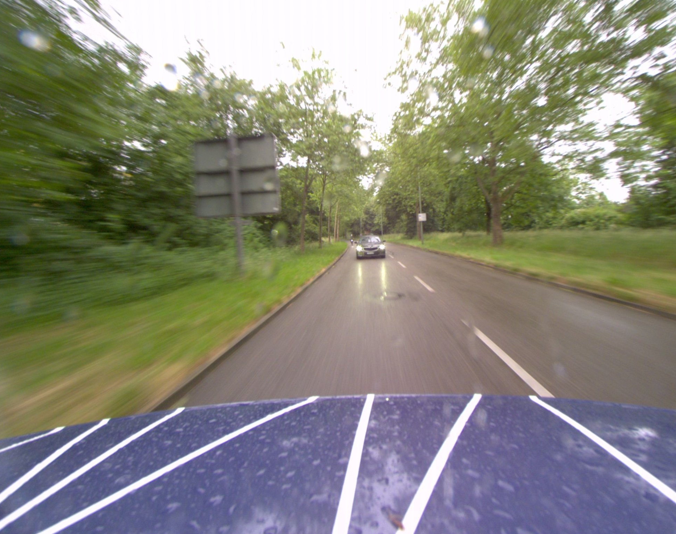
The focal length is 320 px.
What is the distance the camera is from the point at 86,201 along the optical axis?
12066 mm

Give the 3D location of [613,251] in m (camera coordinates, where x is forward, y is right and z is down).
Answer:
(10.18, 9.73, -0.52)

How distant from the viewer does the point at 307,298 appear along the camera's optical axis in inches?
350

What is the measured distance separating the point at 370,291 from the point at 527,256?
9.25 meters

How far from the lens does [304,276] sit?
11.5m

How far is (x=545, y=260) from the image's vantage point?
40.3 ft

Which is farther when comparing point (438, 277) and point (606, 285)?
point (438, 277)

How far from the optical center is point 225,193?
1025 centimetres

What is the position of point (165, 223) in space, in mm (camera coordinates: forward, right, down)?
(12830, -6507, -1708)

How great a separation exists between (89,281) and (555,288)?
1183 centimetres

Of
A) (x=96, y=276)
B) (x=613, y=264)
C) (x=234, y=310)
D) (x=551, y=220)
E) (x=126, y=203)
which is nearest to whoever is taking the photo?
(x=234, y=310)

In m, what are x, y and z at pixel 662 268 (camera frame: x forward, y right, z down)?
(8.03, 9.17, 0.08)

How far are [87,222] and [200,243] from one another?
14.7 feet

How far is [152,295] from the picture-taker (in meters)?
8.54

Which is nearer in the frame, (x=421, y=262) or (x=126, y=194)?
(x=126, y=194)

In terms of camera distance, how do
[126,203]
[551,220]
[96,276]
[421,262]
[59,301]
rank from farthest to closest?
[551,220]
[421,262]
[126,203]
[96,276]
[59,301]

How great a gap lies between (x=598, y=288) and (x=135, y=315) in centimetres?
1009

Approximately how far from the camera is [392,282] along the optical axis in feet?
35.4

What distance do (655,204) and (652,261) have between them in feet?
66.8

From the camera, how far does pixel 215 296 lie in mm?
8497

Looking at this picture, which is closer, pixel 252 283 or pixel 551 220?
pixel 252 283

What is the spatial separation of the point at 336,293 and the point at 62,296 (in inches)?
231

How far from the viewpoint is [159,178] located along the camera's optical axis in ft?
43.7
